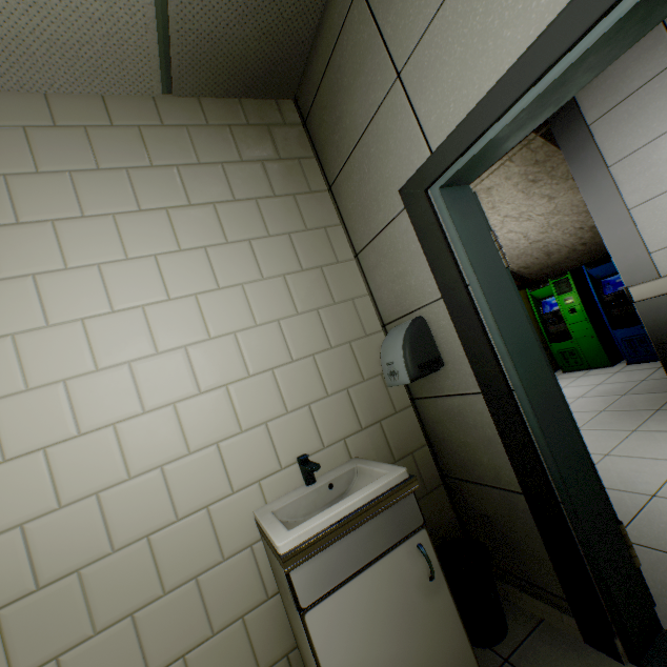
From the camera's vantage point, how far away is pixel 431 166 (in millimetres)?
1446

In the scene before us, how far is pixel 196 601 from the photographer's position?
4.78 feet

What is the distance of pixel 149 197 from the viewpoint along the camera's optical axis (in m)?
1.78

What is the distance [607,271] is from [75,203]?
6229 mm

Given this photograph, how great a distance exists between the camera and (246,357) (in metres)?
1.78

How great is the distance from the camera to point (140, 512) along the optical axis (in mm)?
1455

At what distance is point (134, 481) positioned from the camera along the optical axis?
1.47 metres

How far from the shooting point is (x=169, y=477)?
1525mm

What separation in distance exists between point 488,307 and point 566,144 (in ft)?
11.7

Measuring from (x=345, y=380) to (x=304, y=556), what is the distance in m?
0.95

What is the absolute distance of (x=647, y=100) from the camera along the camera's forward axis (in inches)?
121

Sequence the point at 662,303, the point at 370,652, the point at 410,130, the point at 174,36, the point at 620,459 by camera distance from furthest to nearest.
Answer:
the point at 662,303 > the point at 620,459 > the point at 174,36 > the point at 410,130 > the point at 370,652

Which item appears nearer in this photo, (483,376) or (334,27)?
(483,376)

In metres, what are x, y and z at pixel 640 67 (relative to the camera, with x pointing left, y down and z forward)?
(-2.81, -2.44, 3.07)

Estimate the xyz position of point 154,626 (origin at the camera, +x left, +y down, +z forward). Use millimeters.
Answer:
(734, 1198, 1385)

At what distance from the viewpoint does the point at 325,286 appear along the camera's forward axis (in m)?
2.06

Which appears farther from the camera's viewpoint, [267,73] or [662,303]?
[662,303]

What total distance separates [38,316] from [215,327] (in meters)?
0.73

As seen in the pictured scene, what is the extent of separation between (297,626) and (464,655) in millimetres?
696

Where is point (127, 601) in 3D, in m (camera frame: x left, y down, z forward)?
(0.83, 1.08, 1.37)

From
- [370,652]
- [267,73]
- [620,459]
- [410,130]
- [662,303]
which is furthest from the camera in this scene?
[662,303]

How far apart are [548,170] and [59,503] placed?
18.8 feet

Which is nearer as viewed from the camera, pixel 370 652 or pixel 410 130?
pixel 370 652
